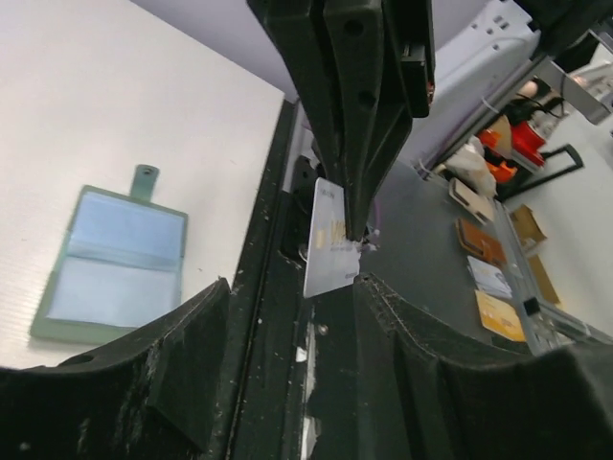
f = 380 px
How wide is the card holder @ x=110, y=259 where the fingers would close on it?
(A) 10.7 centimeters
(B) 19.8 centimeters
A
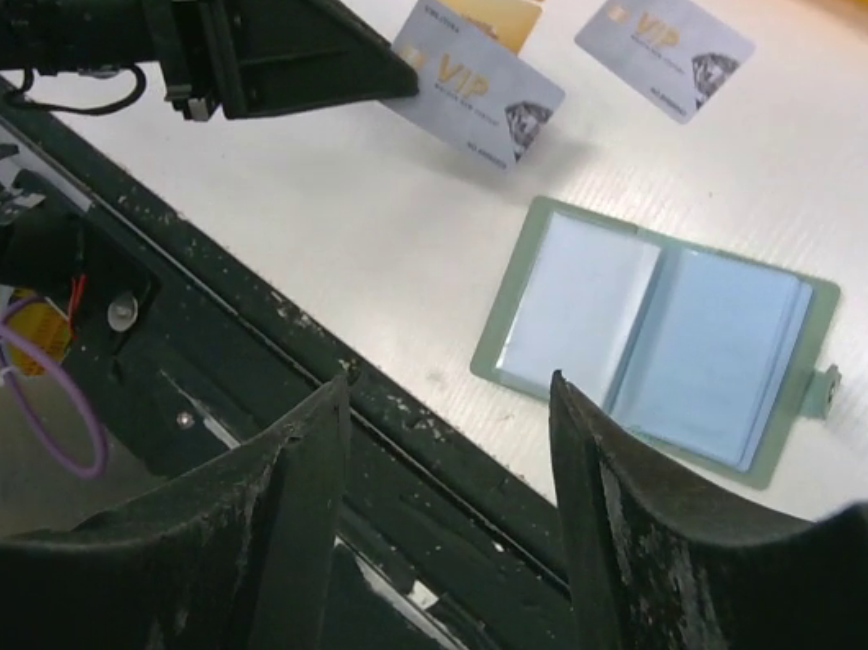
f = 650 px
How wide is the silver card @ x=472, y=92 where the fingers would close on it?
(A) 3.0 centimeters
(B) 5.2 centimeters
B
